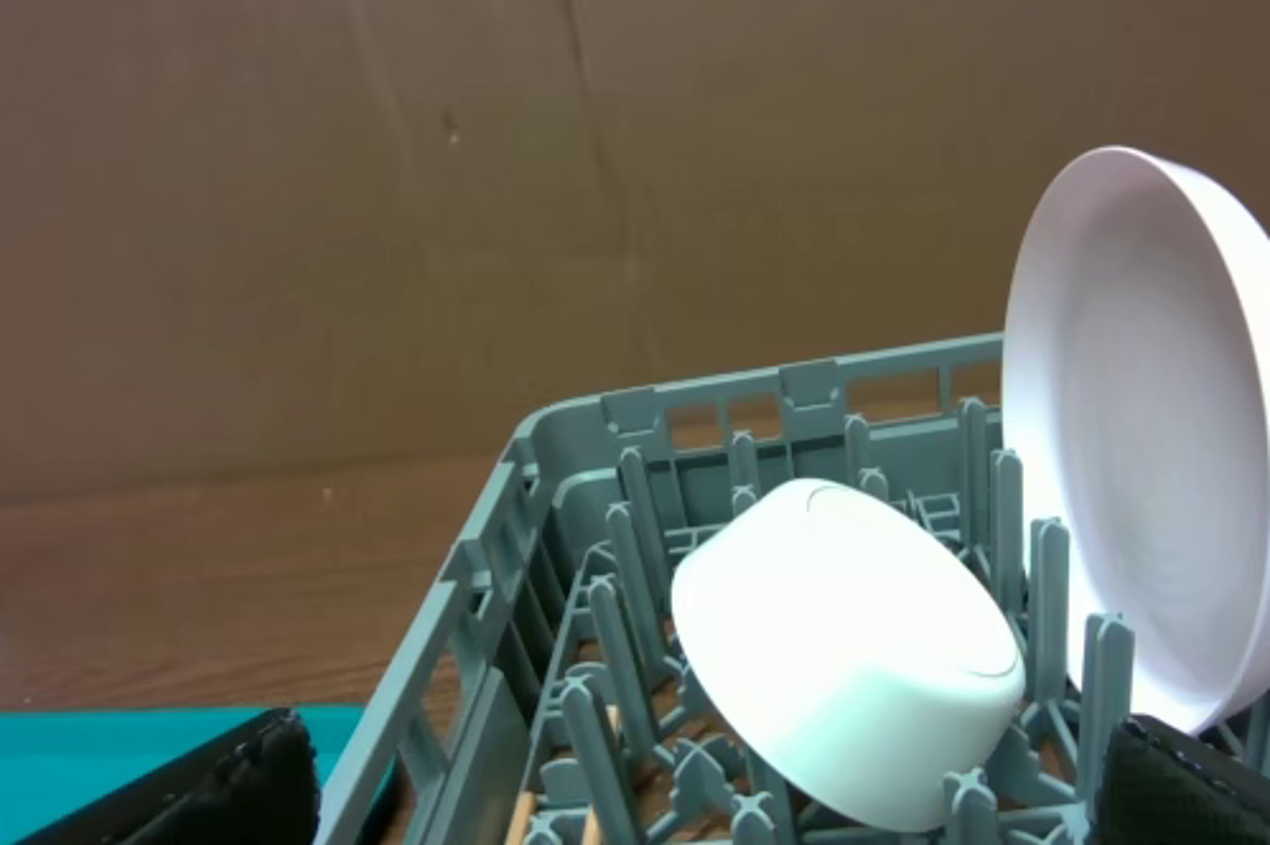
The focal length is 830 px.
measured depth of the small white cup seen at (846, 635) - 0.224 m.
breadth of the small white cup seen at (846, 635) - 0.103 m.
